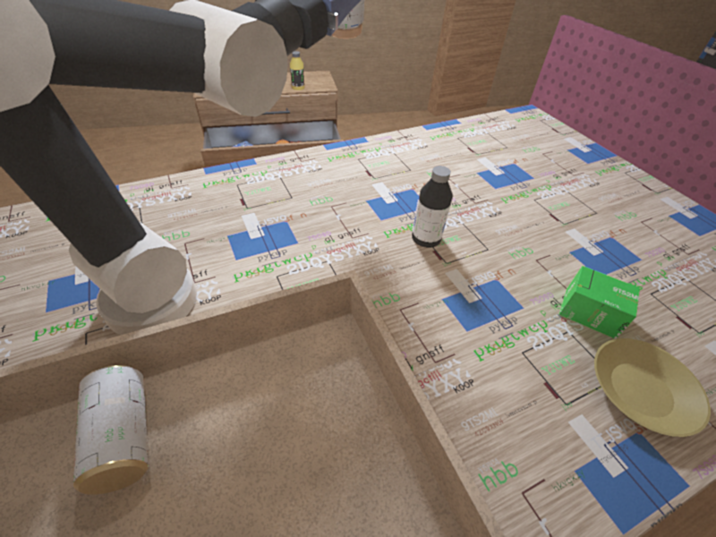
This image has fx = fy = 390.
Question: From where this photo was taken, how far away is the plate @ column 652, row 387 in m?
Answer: About 0.538 m

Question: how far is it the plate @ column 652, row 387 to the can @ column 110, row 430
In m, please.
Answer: About 0.678 m

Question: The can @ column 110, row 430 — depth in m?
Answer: About 0.406 m

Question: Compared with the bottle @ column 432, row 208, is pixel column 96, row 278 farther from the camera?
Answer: No

